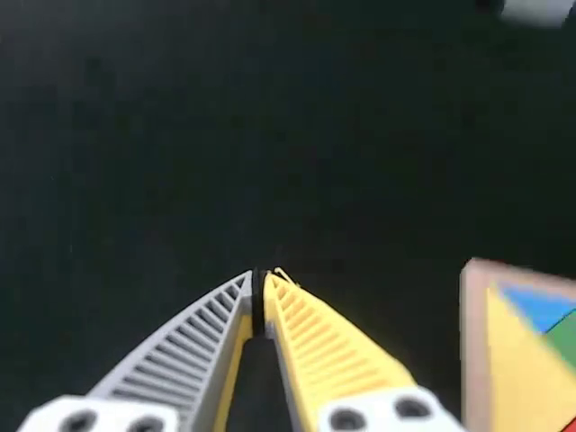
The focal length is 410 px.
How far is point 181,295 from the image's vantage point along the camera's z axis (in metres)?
0.20

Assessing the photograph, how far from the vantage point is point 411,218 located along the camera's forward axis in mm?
226

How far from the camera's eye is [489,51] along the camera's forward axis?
29.2 centimetres

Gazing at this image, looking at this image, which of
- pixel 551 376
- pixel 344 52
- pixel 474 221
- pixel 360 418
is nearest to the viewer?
pixel 360 418

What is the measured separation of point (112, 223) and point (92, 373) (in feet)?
0.24

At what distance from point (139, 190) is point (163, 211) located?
0.02 m

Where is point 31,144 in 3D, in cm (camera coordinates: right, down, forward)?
(-13.8, -3.7, 23.1)

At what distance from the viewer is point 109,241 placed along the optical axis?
208mm

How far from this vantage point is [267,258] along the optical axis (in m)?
0.21

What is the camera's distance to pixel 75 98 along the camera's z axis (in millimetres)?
247

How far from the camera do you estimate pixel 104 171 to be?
0.23 m

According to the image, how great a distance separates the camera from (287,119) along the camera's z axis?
252 mm

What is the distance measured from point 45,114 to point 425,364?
246 mm

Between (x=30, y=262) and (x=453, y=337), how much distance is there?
20.9cm

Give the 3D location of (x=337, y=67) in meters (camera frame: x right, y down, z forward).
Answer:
(0.040, -0.097, 0.276)

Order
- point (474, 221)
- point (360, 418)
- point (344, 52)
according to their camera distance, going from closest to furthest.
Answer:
1. point (360, 418)
2. point (474, 221)
3. point (344, 52)

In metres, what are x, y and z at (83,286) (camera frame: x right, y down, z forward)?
(-0.094, 0.036, 0.198)

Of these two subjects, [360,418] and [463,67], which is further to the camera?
[463,67]

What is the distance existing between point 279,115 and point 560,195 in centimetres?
17.3

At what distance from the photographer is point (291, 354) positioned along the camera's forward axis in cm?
9.3

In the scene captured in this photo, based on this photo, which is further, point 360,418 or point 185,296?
point 185,296

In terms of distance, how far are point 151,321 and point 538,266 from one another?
20.2cm

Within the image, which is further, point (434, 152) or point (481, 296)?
point (434, 152)
